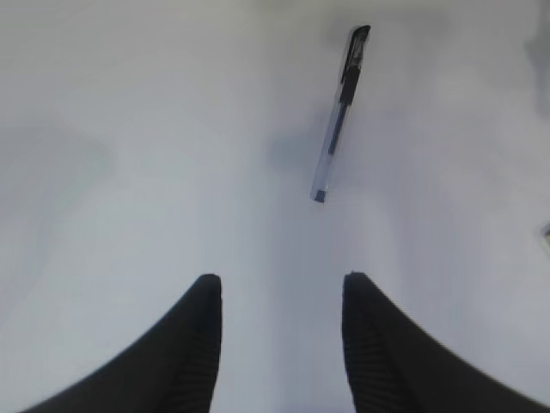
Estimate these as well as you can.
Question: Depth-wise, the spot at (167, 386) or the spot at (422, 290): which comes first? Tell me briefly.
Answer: Should be the spot at (167, 386).

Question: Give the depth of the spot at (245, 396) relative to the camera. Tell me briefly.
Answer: It's 31.2 centimeters away.

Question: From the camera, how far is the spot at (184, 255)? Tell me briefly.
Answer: I'd estimate 31.5 centimeters.

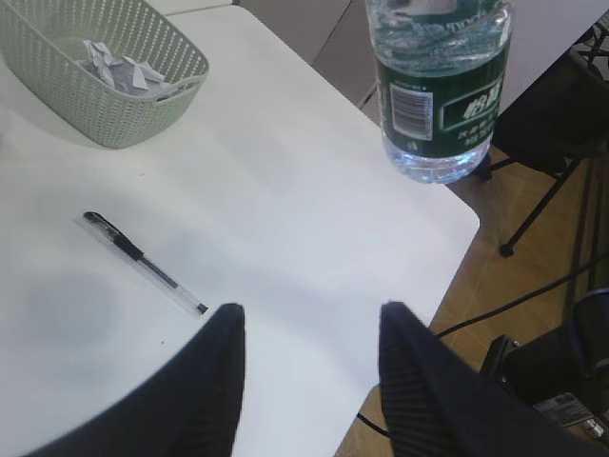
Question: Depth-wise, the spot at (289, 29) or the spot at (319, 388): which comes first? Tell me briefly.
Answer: Should be the spot at (319, 388).

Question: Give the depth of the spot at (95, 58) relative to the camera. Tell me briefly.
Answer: It's 46.3 centimeters away.

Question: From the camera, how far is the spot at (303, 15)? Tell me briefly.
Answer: I'd estimate 196.7 centimeters.

